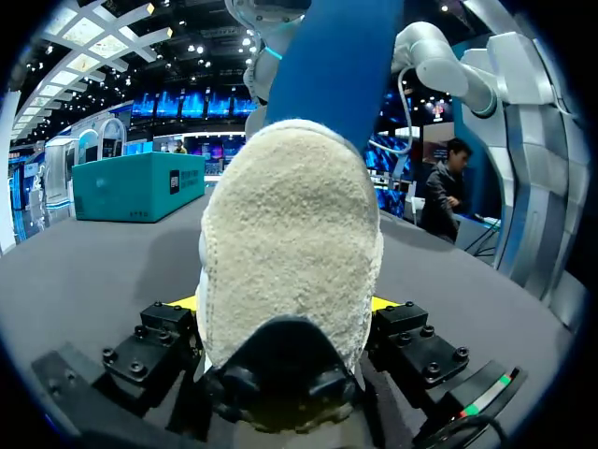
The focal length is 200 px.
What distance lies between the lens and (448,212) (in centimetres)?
97.7

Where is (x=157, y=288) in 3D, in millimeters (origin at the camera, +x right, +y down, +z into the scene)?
(-129, 61, 149)

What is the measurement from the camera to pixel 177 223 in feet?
1.111

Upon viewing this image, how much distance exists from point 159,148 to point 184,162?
593.5 centimetres

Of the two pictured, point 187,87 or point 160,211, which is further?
point 187,87

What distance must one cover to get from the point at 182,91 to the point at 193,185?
6.014 m

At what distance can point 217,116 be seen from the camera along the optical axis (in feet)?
15.803

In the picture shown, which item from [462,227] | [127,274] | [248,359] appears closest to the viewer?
[248,359]

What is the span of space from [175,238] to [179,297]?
0.158 meters

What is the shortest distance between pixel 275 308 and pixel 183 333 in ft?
0.143

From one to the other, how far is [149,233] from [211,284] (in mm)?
310

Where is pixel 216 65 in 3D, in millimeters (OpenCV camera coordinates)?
(-2119, -4391, 3835)

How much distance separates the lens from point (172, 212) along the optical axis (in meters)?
0.403

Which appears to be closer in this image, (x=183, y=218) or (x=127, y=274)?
(x=127, y=274)

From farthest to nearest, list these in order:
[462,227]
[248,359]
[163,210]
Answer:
1. [462,227]
2. [163,210]
3. [248,359]

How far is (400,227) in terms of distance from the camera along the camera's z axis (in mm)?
425

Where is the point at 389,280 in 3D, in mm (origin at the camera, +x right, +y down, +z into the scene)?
(109, 64, 200)

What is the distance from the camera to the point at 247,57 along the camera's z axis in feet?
12.458

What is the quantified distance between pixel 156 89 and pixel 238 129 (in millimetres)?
3125

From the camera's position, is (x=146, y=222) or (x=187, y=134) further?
(x=187, y=134)

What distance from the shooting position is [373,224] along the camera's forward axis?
6.1 cm

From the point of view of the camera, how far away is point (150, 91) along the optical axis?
12.241 feet

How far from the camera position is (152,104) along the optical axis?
393.9cm
